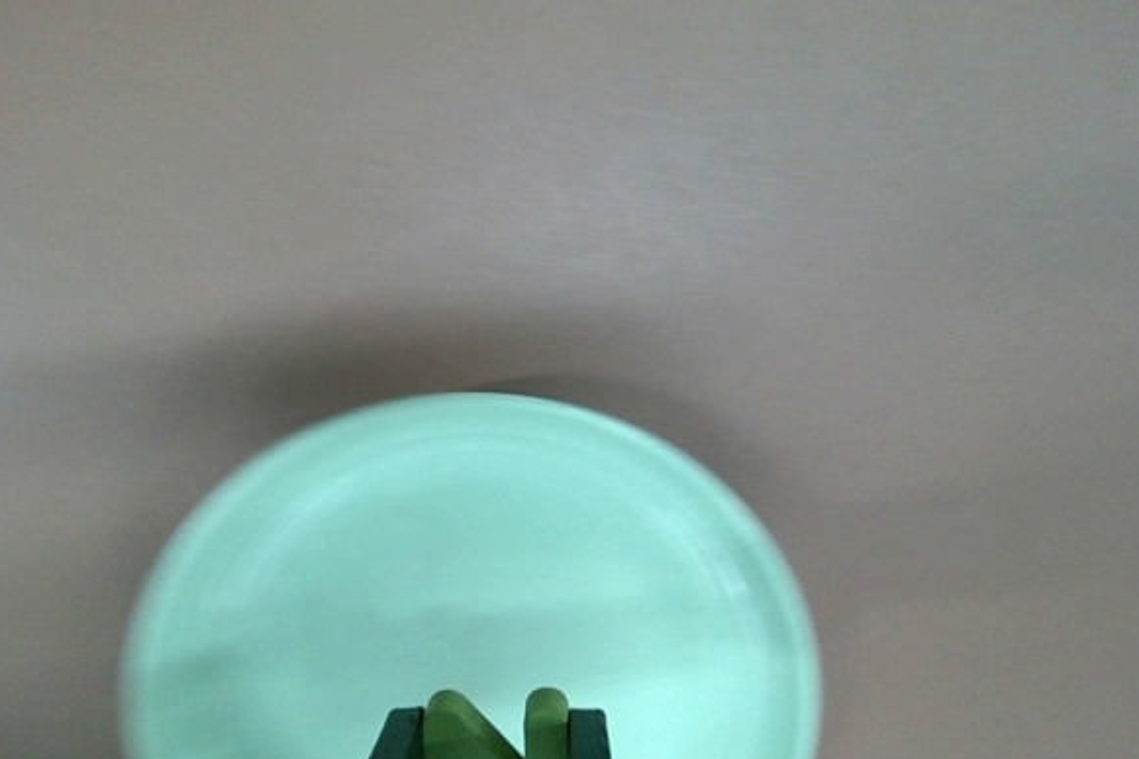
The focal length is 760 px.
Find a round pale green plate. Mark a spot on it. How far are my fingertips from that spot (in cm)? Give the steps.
Where the fingertips would meet: at (495, 750), depth ≈ 16.4 cm
Round pale green plate: at (477, 544), depth ≈ 23.0 cm
Ahead = object depth - fingertip depth = 23.0 - 16.4 = 6.6 cm
Right of the fingertips ≈ -1.0 cm
Down from the fingertips ≈ -3.8 cm
Straight-line distance = sqrt(ahead^2 + right^2 + down^2) = sqrt(6.6^2 + (-1.0)^2 + (-3.8)^2) = 7.7 cm
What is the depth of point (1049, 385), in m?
0.230
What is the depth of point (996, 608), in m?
0.246
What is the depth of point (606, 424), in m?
0.201
